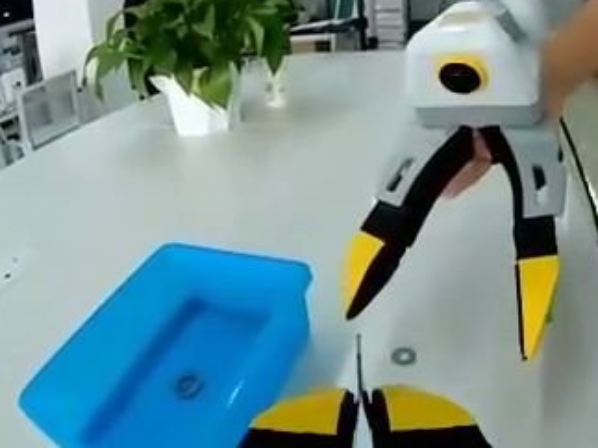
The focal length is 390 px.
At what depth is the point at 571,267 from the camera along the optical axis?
267mm

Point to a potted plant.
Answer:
(204,43)

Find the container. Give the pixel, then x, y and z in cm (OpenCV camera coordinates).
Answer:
(176, 358), at (-8.6, 9.1, 25.0)

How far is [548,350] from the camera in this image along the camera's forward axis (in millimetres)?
205

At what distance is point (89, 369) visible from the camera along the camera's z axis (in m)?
0.211

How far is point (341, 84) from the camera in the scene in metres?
1.000

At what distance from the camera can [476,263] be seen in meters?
0.295

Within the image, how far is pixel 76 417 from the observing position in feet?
0.636

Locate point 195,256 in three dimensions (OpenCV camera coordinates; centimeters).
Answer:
(-7.5, 2.3, 27.4)

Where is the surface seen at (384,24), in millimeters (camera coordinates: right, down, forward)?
(1211, -3033, 5313)

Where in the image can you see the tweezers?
(360, 361)

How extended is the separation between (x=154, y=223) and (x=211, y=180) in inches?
4.43

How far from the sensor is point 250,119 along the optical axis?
775 mm

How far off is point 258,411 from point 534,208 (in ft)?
0.587

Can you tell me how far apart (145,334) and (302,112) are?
0.608 meters

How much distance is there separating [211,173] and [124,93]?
98.23 inches

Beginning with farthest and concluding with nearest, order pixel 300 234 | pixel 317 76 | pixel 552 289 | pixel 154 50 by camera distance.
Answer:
1. pixel 317 76
2. pixel 154 50
3. pixel 300 234
4. pixel 552 289

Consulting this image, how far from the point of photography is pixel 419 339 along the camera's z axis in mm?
239

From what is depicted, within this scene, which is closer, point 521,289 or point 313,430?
point 313,430

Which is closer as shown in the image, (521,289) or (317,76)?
(521,289)
